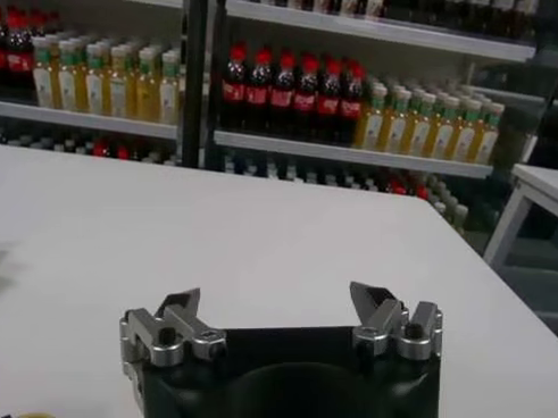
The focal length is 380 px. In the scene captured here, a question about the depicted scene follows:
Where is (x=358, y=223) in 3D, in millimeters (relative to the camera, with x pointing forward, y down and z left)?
(579, 22, -121)

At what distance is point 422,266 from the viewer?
0.498 metres

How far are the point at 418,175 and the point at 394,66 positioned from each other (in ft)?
1.327

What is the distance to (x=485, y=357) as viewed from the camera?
36.8 cm

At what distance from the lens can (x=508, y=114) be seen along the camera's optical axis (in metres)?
1.160

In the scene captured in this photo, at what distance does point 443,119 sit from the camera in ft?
3.786

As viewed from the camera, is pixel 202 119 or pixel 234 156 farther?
pixel 234 156

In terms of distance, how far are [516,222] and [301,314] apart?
95.2cm

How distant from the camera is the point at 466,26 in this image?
1.080 m

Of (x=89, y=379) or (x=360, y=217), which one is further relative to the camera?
(x=360, y=217)

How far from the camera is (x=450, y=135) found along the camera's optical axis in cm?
116.8

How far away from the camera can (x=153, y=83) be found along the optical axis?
3.581 feet

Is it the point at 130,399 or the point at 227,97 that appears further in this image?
the point at 227,97

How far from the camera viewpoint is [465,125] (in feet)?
3.800

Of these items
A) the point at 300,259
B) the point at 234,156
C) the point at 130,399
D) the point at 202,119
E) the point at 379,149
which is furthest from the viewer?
the point at 234,156

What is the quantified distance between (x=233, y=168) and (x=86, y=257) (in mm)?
954

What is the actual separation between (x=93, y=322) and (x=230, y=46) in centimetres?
94.7

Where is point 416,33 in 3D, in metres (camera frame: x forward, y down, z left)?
(1.036, -0.477, -0.373)

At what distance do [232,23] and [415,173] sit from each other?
0.825 meters

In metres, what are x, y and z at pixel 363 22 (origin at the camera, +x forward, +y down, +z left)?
(1.026, -0.505, -0.227)

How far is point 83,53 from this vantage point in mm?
1087

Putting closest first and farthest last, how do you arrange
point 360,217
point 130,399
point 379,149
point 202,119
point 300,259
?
1. point 130,399
2. point 300,259
3. point 360,217
4. point 202,119
5. point 379,149

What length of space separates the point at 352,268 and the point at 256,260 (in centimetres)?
12.1
